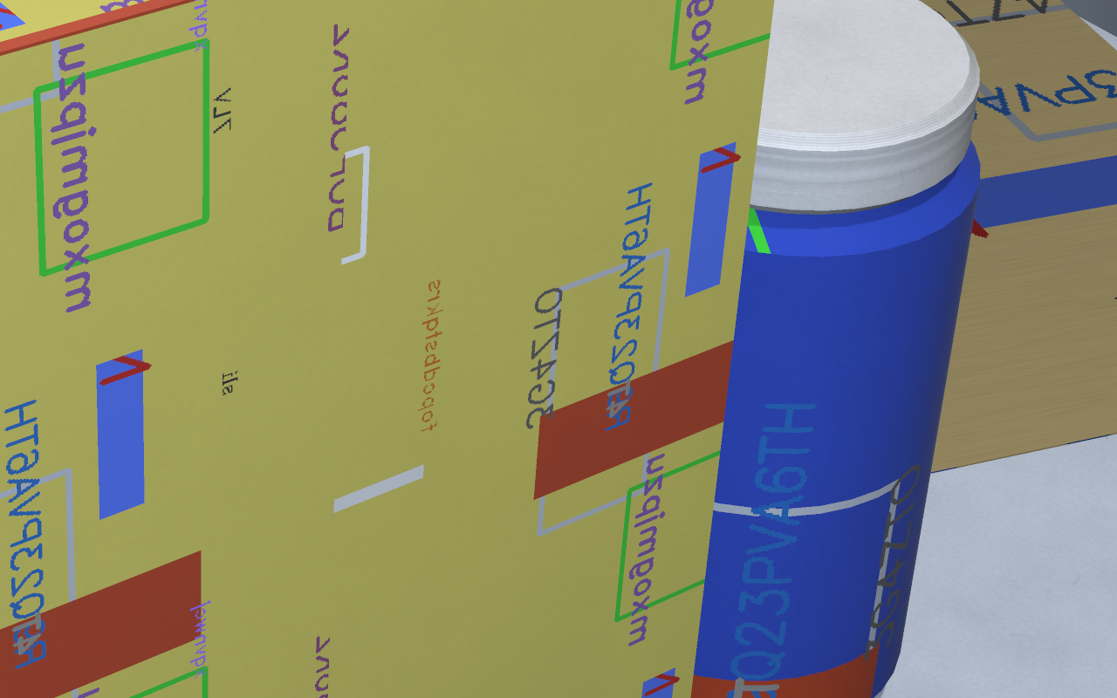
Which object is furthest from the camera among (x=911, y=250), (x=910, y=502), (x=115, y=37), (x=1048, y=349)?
(x=1048, y=349)

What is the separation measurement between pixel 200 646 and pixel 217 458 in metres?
0.030

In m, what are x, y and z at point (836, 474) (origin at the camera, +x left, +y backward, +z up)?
(-0.047, -0.517, -0.021)

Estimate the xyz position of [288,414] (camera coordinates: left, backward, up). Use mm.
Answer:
(35, -395, -8)

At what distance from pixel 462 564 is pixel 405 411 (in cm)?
3.3

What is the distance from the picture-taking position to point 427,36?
37.7 centimetres

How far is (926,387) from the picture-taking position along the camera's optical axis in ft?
1.709

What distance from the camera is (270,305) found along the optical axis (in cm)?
38.3

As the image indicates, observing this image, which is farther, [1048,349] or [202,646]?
[1048,349]

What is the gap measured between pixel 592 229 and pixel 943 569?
0.210 m

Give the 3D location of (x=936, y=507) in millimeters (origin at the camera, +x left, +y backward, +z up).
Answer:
(-77, -619, -32)

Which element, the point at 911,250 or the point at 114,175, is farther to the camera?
the point at 911,250

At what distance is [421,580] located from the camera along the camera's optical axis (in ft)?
1.406

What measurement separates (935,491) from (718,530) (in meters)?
0.113

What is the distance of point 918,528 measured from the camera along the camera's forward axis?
1.797 feet

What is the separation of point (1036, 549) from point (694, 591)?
0.157 m

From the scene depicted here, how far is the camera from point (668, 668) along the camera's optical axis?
47.7 cm

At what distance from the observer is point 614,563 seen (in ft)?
1.491

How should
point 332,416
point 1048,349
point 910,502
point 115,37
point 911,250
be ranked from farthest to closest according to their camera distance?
point 1048,349
point 910,502
point 911,250
point 332,416
point 115,37

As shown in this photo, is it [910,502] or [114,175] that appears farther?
[910,502]

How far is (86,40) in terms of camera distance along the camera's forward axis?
1.130ft

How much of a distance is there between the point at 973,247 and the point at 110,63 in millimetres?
382

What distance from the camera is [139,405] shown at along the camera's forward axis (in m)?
0.377
